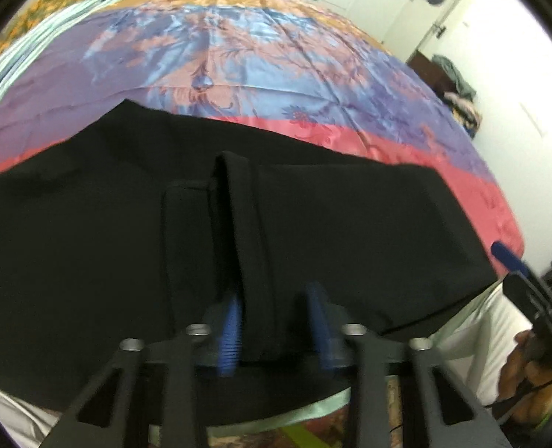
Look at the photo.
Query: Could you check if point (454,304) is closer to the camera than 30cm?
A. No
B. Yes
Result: B.
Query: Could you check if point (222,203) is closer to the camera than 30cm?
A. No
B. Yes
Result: B.
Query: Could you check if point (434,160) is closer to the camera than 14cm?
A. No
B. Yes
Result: A.
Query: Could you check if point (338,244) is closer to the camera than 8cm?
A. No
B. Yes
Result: A.
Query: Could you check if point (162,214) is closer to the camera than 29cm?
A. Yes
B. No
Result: A.
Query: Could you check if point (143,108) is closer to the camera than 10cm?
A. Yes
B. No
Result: B.
